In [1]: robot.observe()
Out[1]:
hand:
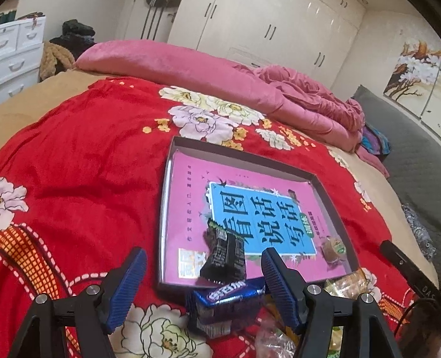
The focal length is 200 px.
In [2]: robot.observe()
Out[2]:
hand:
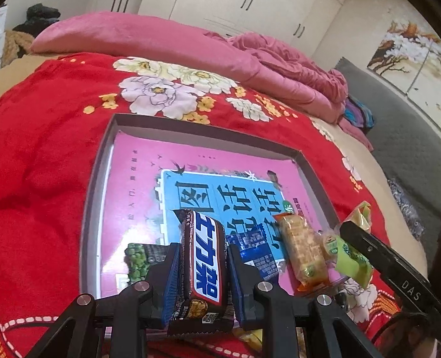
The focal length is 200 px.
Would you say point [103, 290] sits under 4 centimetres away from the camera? No.
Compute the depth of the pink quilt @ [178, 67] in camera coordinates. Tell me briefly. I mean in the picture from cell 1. The pink quilt @ [178, 67] is at a depth of 56 centimetres.
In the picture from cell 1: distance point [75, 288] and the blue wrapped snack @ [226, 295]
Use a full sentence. The distance separating point [75, 288] and the blue wrapped snack @ [226, 295] is roughly 13 centimetres.
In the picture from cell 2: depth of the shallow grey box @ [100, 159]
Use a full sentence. The shallow grey box @ [100, 159] appears at a camera distance of 16 centimetres.
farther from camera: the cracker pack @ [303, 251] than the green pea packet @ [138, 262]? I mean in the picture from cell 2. Yes.
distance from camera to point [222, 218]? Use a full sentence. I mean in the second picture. The estimated depth of point [222, 218] from the camera is 20 centimetres.
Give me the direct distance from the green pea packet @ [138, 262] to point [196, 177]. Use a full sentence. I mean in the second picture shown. The distance of the green pea packet @ [138, 262] from point [196, 177] is about 12 centimetres.
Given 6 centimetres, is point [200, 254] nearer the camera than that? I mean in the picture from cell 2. No.
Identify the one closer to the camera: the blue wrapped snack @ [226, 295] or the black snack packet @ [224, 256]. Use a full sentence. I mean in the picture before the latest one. Looking at the blue wrapped snack @ [226, 295] and the black snack packet @ [224, 256], what sits nearer the lens is the blue wrapped snack.
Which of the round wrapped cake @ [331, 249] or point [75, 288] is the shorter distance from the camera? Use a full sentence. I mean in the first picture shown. Checking the round wrapped cake @ [331, 249] against point [75, 288], the one with less depth is point [75, 288].
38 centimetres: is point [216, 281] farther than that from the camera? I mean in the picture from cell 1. No.
